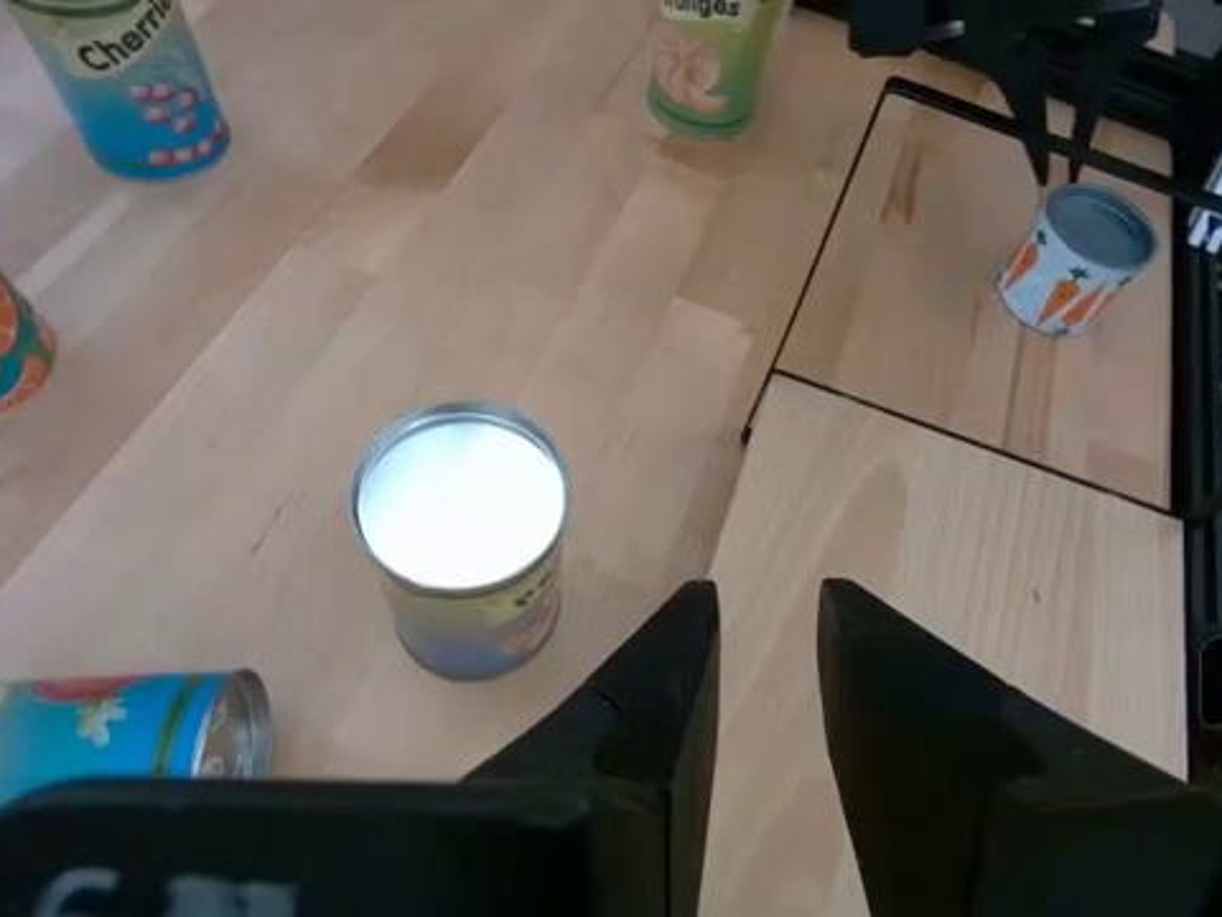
Suppose the image is mirrored across its horizontal midline. Is the carrot-labelled can at column 1083, row 255 then left or right of centre?
A) right B) left
-> A) right
Should a gripper that must stay clear of the carrot-labelled can at column 1083, row 255 avoid moving left from the shiny silver-topped can at column 462, row 485, as seen by the camera?
A) no B) yes
-> A) no
